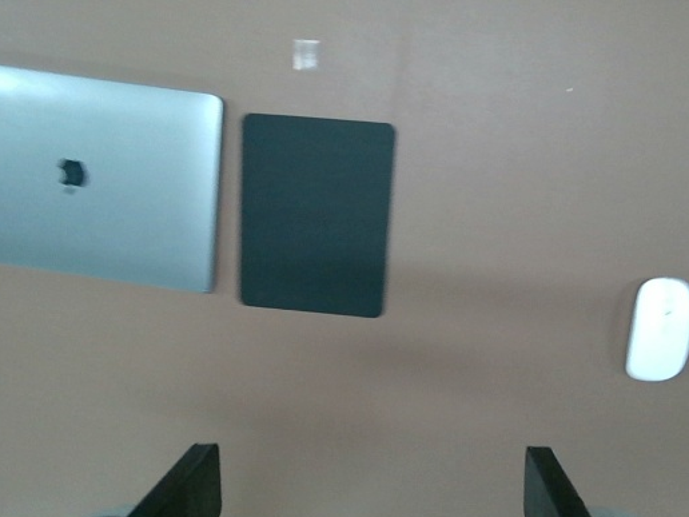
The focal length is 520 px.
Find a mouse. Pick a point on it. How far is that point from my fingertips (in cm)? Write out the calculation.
Where the fingertips would meet: pixel (373, 458), depth ≈ 16.4 cm
Mouse: pixel (664, 313), depth ≈ 53.4 cm
Forward = object depth − fingertip depth = 53.4 − 16.4 = 37.0 cm
Right of the fingertips ≈ 27.8 cm
Down from the fingertips ≈ -0.9 cm
Total distance = √(forward² + right² + down²) = √(37.0² + 27.8² + (-0.9)²) = 46.3 cm
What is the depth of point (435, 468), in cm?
60.6
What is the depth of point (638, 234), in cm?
53.9
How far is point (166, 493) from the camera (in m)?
0.122
